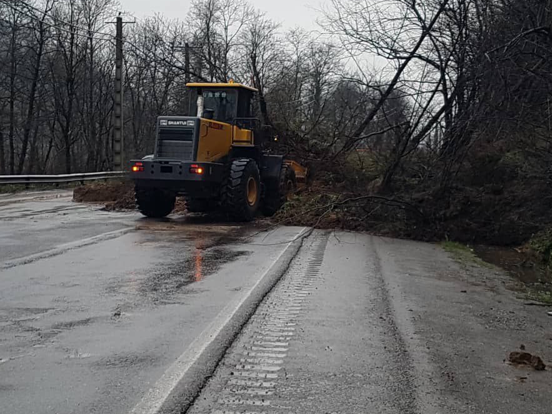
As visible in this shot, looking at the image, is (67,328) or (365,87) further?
(365,87)

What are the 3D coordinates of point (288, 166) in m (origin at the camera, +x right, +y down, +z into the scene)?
(0.35, -1.12, 18.97)

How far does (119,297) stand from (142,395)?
10.3 ft

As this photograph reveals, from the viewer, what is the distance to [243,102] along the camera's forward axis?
17.4 meters

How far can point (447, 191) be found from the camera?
48.8ft

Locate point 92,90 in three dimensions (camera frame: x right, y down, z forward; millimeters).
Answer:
(-12713, -8048, 47065)

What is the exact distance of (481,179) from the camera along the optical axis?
1515cm

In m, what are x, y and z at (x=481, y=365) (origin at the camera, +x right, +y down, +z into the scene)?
(1.66, 1.28, 5.54)

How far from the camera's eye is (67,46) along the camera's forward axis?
42906 mm

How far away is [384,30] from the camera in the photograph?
1815 centimetres

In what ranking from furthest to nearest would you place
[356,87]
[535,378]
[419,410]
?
1. [356,87]
2. [535,378]
3. [419,410]

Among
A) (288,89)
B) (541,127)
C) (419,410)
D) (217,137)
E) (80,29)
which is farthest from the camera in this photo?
(80,29)

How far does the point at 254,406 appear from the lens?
4.40 metres

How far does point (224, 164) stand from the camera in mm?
16524

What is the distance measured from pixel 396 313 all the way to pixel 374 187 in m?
9.83

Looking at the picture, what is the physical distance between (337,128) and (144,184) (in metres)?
6.61

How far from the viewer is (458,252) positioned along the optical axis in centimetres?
1306

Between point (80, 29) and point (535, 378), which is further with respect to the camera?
point (80, 29)

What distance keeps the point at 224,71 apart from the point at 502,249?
87.9ft

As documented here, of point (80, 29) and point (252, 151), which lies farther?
point (80, 29)

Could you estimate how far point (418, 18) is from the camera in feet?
58.5

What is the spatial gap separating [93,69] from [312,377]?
44724mm

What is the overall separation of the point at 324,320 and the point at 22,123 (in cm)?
4020
